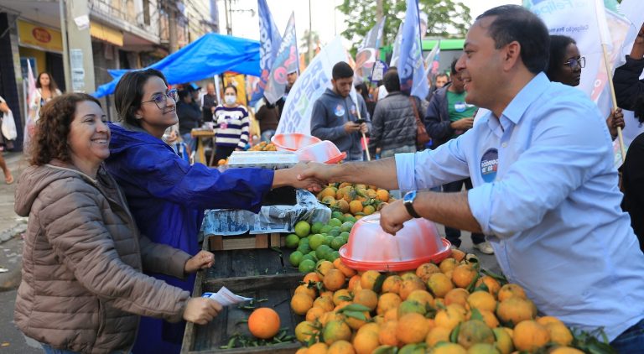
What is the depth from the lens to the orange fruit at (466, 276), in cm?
208.6
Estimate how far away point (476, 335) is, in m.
1.593
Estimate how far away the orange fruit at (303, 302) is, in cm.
232.8
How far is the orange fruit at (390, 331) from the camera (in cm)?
174.9
